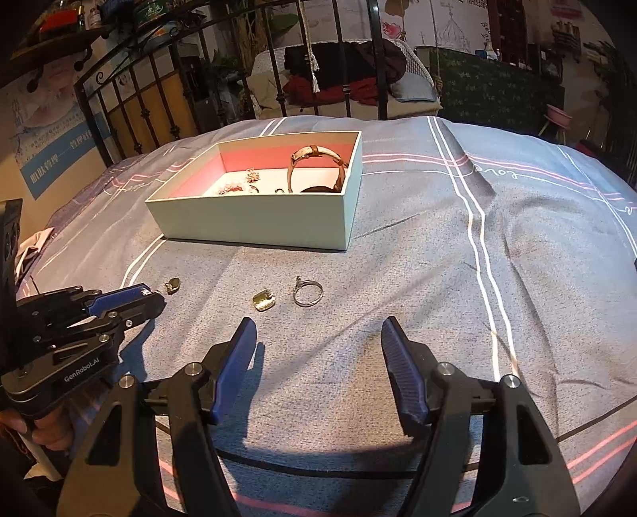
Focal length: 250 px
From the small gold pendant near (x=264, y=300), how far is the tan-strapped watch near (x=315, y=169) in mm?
about 195 millimetres
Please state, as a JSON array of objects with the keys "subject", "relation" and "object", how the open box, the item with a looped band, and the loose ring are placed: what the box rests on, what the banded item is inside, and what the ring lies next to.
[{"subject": "open box", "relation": "on", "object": "bedspread"}, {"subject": "item with a looped band", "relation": "in", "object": "open box"}, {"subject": "loose ring", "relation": "next to", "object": "small gold-coloured piece"}]
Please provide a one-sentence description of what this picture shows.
The picture shows a black gripper positioned over a bed with a striped cover, on which an open box of jewellery and a few loose pieces are lying, with a second gripper device at the left and a furnished room in the background.
